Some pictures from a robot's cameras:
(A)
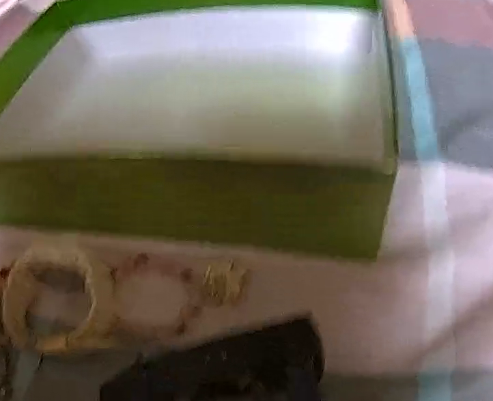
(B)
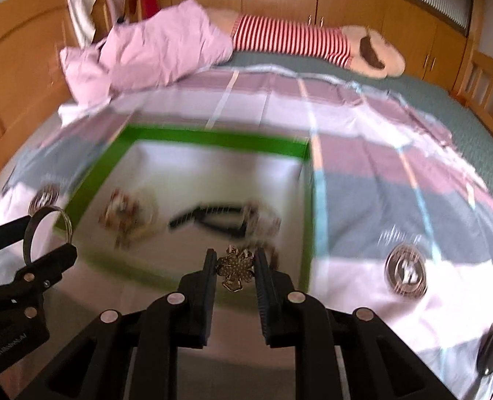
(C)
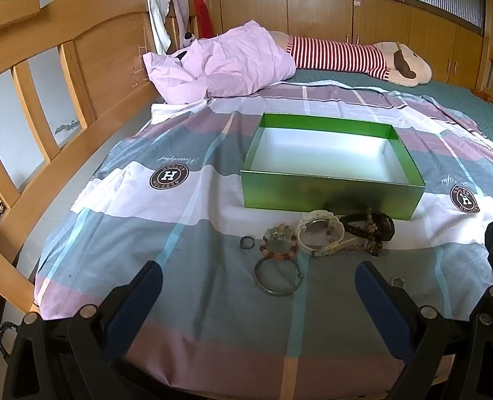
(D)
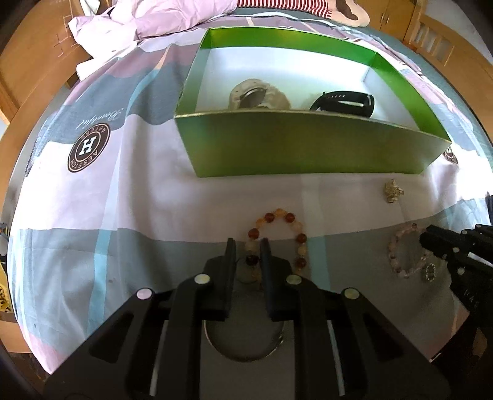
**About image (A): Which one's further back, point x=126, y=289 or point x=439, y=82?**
Point x=439, y=82.

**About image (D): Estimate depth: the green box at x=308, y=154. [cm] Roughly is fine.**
14 centimetres.

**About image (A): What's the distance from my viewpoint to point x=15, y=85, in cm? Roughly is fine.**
29 centimetres.

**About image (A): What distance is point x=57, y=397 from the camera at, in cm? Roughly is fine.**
18 centimetres.

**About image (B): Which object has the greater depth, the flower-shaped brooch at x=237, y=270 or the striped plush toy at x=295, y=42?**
The striped plush toy.

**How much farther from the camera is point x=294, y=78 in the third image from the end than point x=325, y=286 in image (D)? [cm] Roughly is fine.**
49 centimetres.

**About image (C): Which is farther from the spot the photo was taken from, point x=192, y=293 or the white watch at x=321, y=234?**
The white watch at x=321, y=234.

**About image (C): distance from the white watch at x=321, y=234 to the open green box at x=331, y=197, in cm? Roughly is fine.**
5 centimetres.

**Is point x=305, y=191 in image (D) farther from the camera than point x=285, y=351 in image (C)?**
No.

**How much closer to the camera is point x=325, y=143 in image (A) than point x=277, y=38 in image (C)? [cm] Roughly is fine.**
71 centimetres.

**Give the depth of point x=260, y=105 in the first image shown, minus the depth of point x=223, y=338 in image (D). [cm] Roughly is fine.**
19 centimetres.

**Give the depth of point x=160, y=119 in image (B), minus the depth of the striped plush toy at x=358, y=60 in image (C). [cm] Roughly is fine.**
-48 centimetres.

